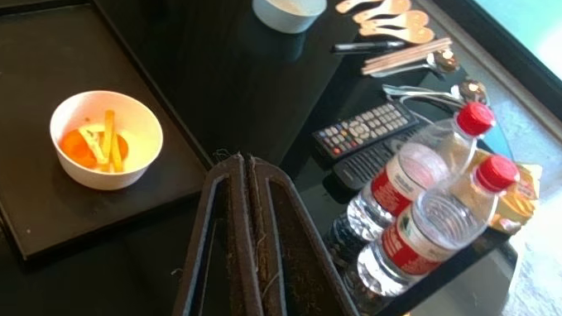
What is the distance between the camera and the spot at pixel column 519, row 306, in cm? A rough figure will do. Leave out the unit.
133
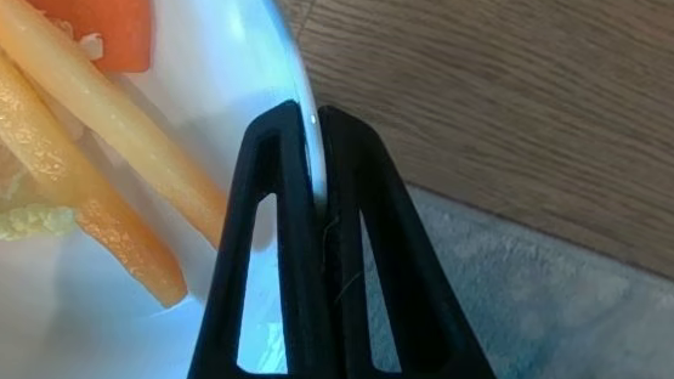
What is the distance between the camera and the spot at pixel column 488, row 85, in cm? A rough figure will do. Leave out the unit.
59
